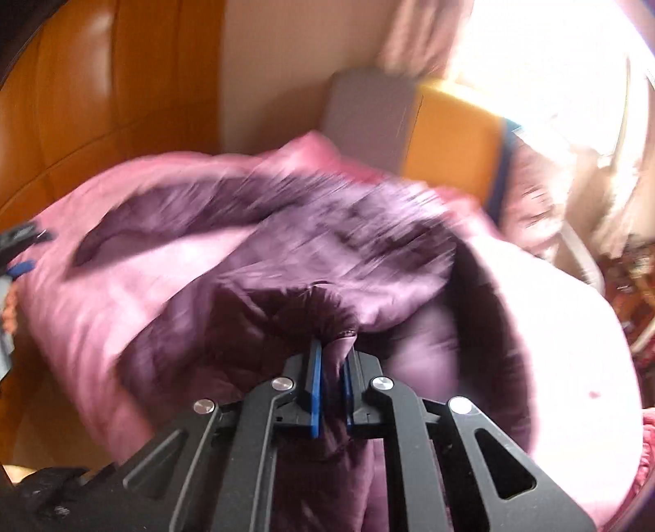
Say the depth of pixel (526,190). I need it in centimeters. about 72.1cm
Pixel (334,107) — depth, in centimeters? about 91.4cm
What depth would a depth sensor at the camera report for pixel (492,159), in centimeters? about 80.9cm
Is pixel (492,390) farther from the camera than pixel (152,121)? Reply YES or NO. NO
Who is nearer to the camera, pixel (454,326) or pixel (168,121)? pixel (454,326)
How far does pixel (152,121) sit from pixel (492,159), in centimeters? about 159.5cm
